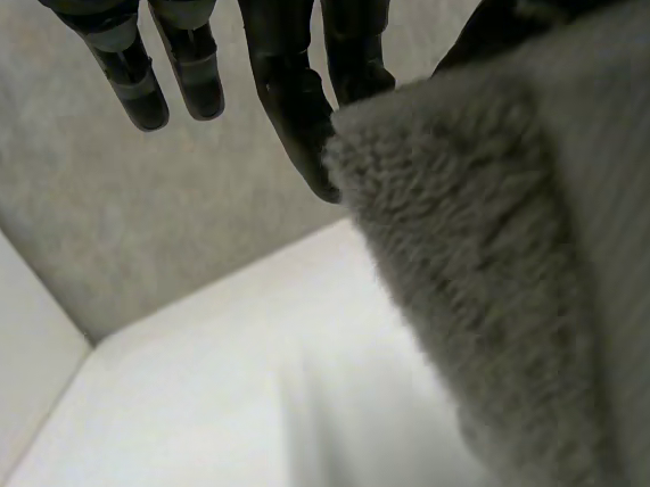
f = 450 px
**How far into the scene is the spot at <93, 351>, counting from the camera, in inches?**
28.1 inches

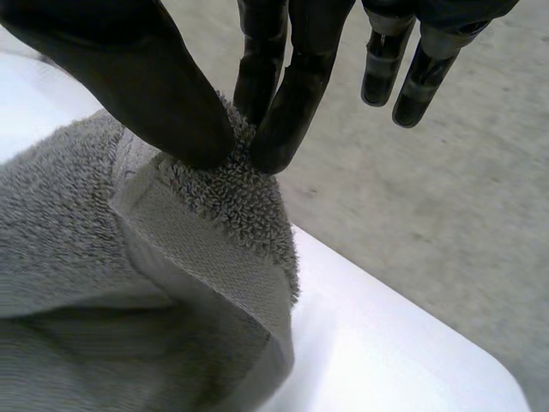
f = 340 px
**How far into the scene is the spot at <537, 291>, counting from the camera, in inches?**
20.8 inches

